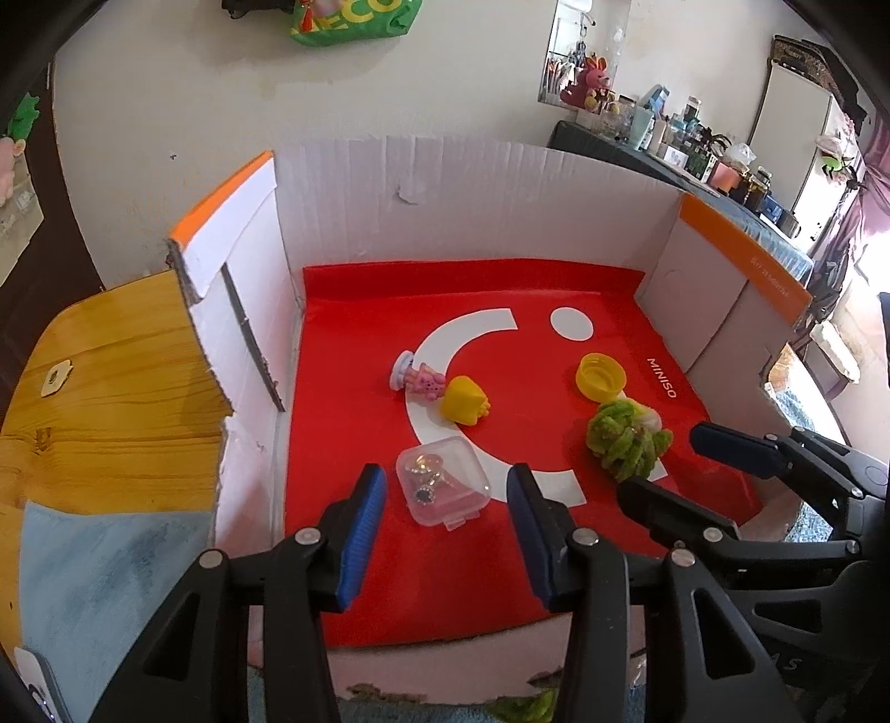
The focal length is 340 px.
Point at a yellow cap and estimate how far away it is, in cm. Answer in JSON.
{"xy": [601, 377], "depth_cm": 18.6}
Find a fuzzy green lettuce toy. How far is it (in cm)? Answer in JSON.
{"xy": [626, 442], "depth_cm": 13.8}
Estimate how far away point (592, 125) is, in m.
0.838
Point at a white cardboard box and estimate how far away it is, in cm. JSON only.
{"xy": [468, 201], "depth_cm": 18.3}
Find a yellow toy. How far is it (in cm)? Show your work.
Pixel: (465, 401)
Edges: (446, 386), (479, 419)
Apparent size = sqrt((479 - 446)**2 + (419 - 386)**2) = 47 px
True size ~ 2.2 cm
Depth = focal length * true size / apparent size = 340 * 2.2 / 47 = 15.9 cm
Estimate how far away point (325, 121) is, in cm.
76.3
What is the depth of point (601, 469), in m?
0.157
